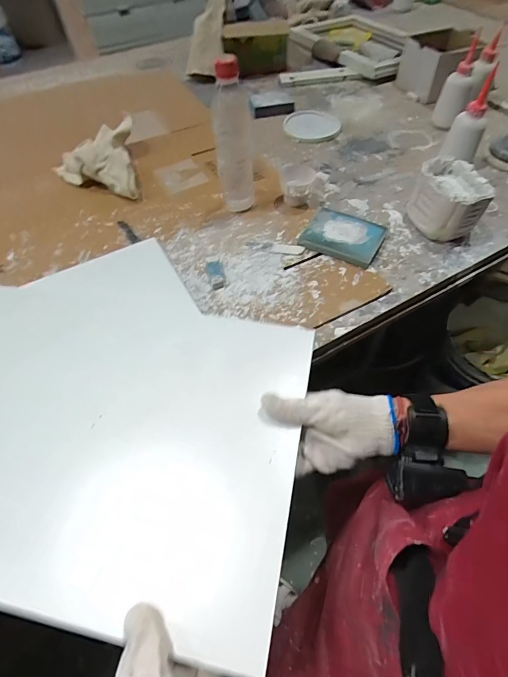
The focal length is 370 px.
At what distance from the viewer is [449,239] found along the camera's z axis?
0.597m

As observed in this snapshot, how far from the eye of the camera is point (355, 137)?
0.811 metres

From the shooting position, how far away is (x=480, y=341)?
1160mm

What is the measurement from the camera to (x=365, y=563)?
1.065ft

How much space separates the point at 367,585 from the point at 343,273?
1.311 feet

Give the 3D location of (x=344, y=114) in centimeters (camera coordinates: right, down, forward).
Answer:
(21.1, -52.1, 85.3)

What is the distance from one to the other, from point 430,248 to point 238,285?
0.320 metres

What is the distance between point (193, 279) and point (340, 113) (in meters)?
0.592

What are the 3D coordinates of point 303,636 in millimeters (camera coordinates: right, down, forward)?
(56, 333, 409)

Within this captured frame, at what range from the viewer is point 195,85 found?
97.2cm

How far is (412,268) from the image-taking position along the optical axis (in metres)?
0.571

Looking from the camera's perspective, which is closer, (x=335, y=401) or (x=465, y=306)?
(x=335, y=401)

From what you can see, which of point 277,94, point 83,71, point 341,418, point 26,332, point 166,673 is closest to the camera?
point 166,673

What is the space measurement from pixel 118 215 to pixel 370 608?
0.664 m

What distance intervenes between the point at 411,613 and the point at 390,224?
21.69 inches

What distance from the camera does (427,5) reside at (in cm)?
126.0

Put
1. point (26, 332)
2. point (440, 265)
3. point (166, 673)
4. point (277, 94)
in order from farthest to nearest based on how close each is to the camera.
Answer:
point (277, 94) > point (440, 265) > point (26, 332) > point (166, 673)

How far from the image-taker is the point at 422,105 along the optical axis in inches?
33.92

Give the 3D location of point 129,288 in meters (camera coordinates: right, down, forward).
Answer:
(-0.178, -0.071, 0.524)

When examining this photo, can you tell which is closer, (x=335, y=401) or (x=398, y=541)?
(x=398, y=541)

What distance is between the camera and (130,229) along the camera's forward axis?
634mm

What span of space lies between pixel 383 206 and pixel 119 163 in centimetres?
49.1

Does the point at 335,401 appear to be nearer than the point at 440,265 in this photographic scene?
Yes
